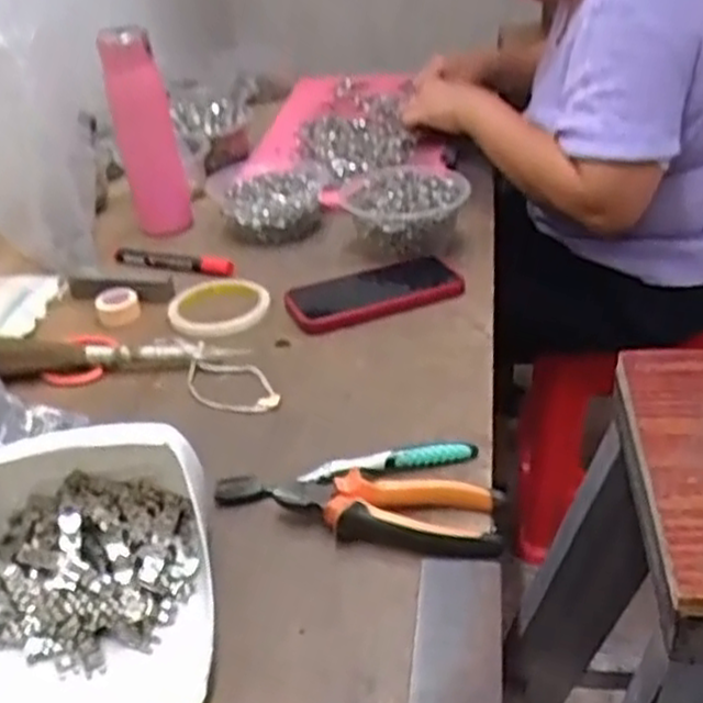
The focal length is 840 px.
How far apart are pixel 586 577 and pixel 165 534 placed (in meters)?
0.520

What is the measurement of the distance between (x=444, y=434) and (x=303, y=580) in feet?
0.617

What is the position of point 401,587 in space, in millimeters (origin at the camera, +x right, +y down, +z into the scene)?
(31, 144, 507)

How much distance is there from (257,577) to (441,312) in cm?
34.0

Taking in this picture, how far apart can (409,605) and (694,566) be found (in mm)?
202

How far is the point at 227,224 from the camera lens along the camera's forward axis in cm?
97.6

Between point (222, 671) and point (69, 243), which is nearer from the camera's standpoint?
point (222, 671)

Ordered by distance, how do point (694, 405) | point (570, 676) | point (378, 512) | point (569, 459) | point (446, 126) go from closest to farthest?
1. point (378, 512)
2. point (694, 405)
3. point (570, 676)
4. point (446, 126)
5. point (569, 459)

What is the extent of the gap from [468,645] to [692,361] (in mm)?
408

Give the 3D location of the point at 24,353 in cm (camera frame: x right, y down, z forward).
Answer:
(-27.9, 0.2, 74.1)

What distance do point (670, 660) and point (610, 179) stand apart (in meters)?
0.634

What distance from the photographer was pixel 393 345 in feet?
2.453

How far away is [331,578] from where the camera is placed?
522 millimetres

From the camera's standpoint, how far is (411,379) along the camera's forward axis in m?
0.718

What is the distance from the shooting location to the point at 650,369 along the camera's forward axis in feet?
2.431

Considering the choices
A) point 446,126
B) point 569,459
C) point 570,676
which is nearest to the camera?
point 570,676

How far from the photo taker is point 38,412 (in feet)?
2.204

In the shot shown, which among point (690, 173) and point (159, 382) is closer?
point (159, 382)

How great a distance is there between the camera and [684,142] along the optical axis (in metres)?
0.998

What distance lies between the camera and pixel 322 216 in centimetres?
100.2

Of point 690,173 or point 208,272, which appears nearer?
point 208,272

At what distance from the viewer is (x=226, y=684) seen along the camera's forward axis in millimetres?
453

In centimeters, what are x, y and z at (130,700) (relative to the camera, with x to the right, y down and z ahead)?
(-11.8, 18.7, 45.1)
